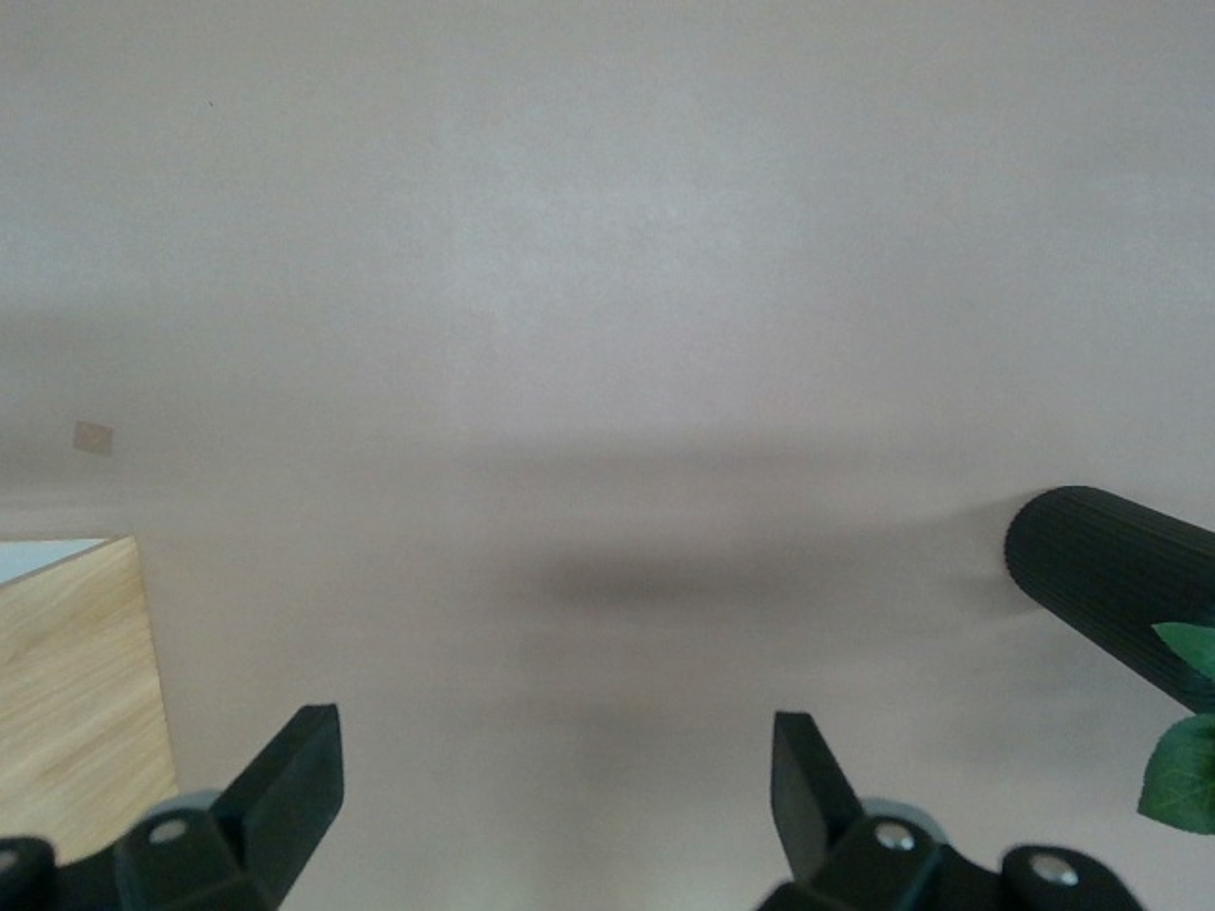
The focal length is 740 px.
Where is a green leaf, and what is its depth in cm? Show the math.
Location: (1185, 758)
Edge pixels: (1176, 724), (1176, 828)
Span in pixels = 828 - 724 = 104 px
Real span ≈ 4.6 cm
Depth = focal length × real span / span in pixels = 740 × 4.6 / 104 = 32.7 cm
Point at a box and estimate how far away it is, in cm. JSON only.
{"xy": [67, 665], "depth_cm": 49.7}
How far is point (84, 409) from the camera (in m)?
0.55
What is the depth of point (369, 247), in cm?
52.3
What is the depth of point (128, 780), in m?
0.56
